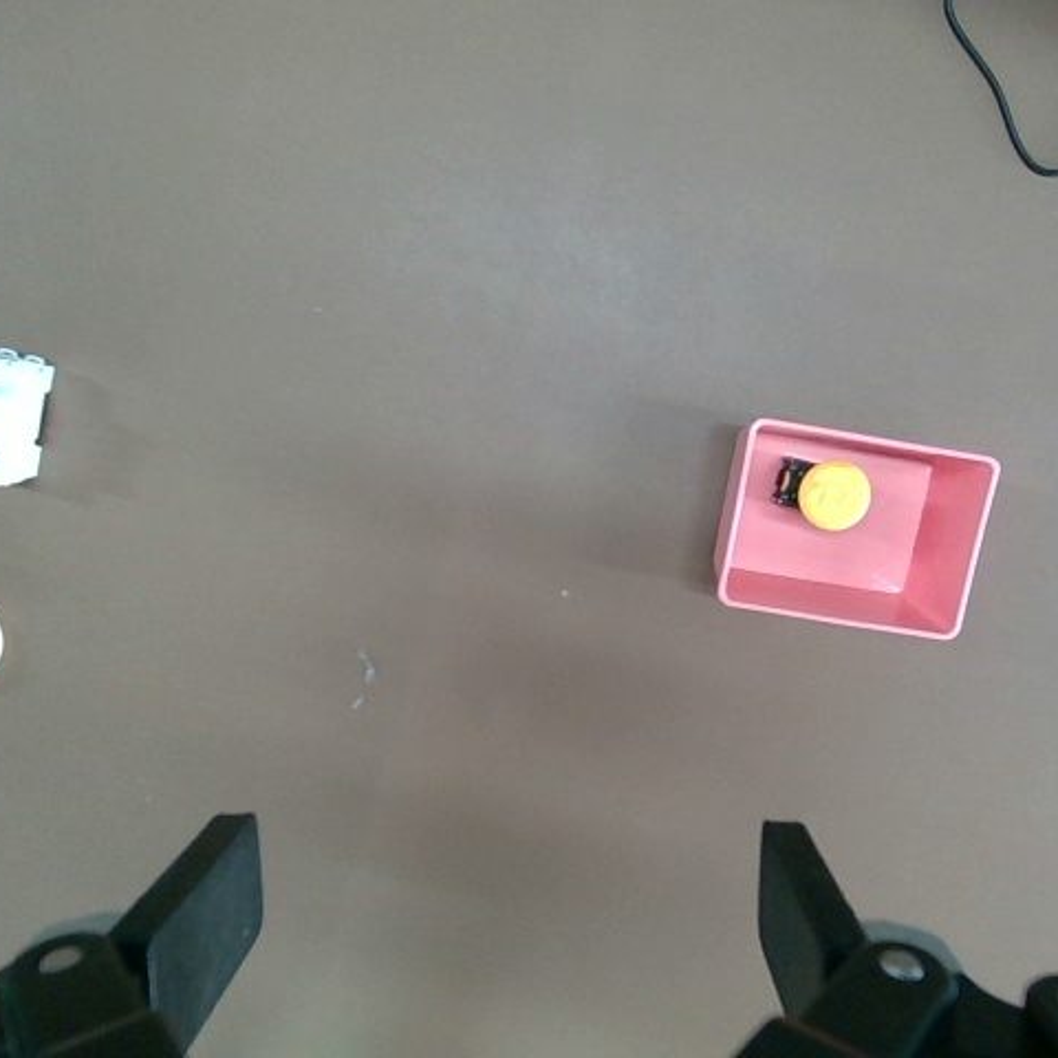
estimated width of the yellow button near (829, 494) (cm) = 3.8
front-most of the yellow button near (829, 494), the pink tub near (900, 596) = yellow button
